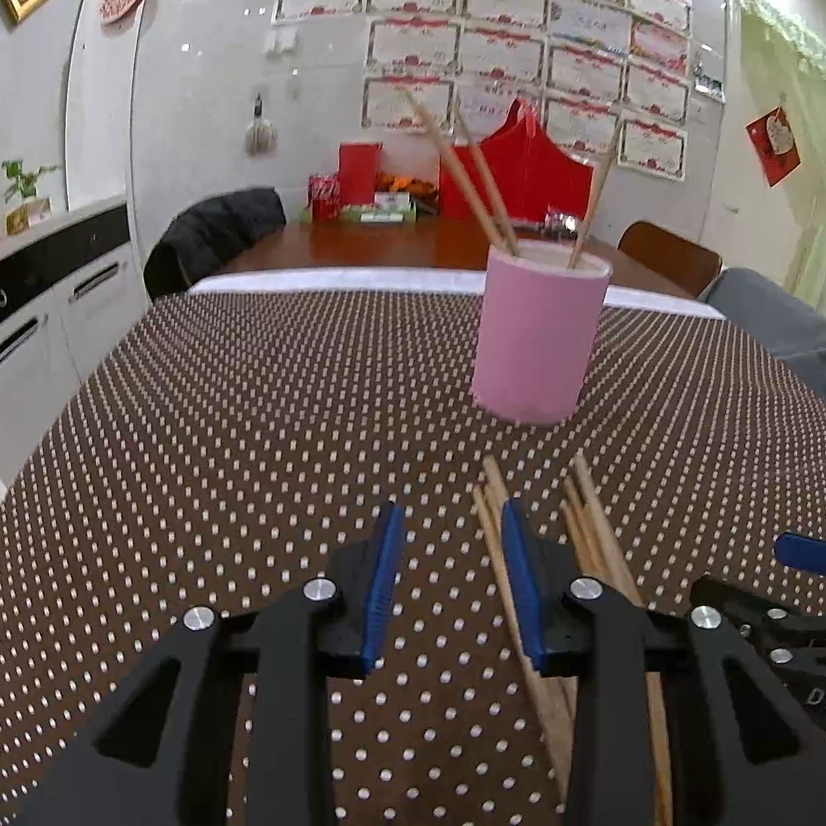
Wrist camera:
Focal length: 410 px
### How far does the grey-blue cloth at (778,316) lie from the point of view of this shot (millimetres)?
Around 466 millimetres.

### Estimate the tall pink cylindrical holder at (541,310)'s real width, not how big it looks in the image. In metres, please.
It's about 0.071 metres across.

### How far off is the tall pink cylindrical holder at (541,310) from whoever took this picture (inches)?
That's 8.5 inches.

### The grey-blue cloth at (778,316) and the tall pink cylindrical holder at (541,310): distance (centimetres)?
Roughly 54.5 centimetres.

